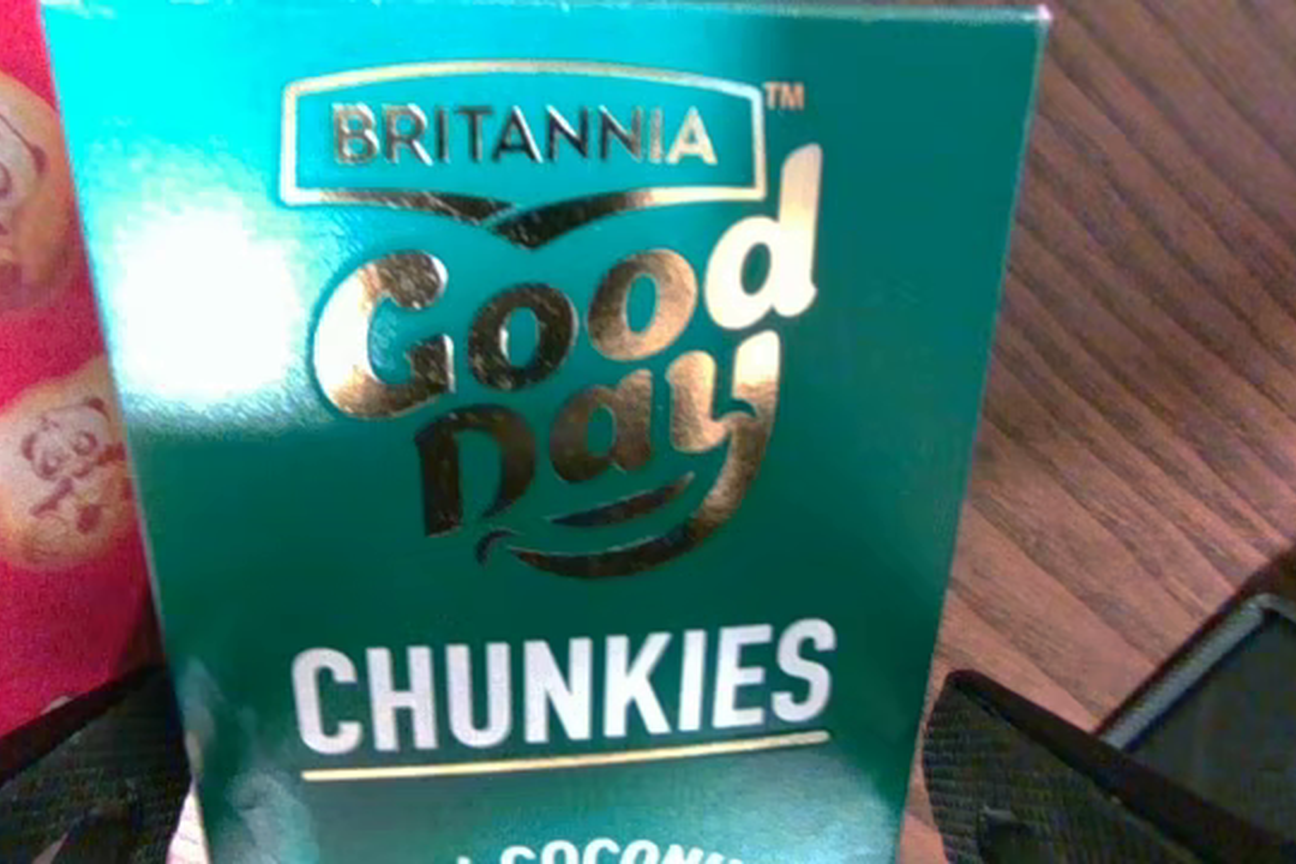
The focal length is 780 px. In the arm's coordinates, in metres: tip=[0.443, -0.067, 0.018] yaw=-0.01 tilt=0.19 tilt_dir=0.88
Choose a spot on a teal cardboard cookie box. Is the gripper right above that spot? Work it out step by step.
Teal cardboard cookie box: at (546, 260)
Spot straight below the gripper: (547, 709)
Error right in the picture: about -0.002 m
Error up in the picture: about 0.055 m
Picture right, in the arm's axes = (cos(yaw), sin(yaw)) = (cos(-0.01), sin(-0.01)) = (1.000, -0.010)
Picture up, in the arm's axes = (-sin(yaw), cos(yaw)) = (0.010, 1.000)
Move = error right * picture right + error up * picture up = -0.002 * (1.000, -0.010) + 0.055 * (0.010, 1.000) = (-0.001, 0.055) m
New position = tip + move = (0.443, -0.067) + (-0.001, 0.055) = (0.442, -0.012) m
Length of the move = sqrt((-0.001)^2 + 0.055^2) = 0.055 m
Lined up (within 0.02 m)? 0.055 >= 0.02, so no
